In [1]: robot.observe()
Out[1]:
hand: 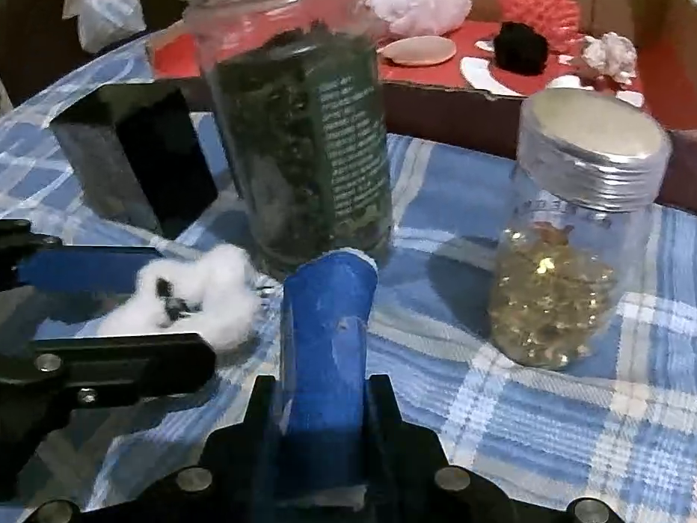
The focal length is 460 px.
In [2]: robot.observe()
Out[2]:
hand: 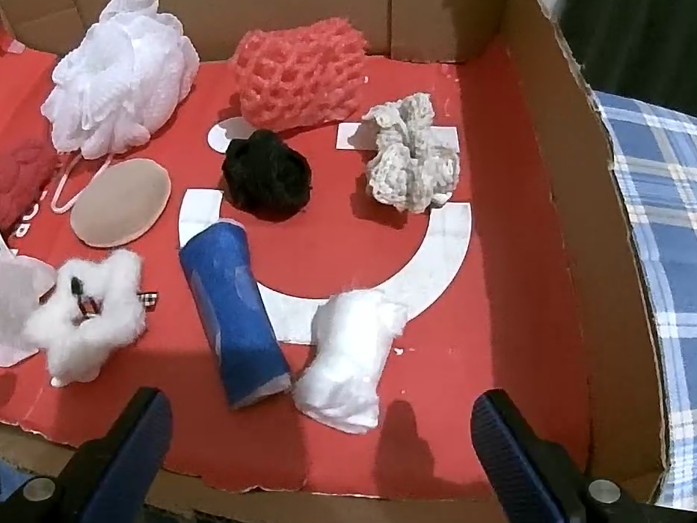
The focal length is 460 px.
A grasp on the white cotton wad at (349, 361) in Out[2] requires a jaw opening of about 1.0 inches.
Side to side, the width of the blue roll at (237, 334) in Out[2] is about 1.0 inches.
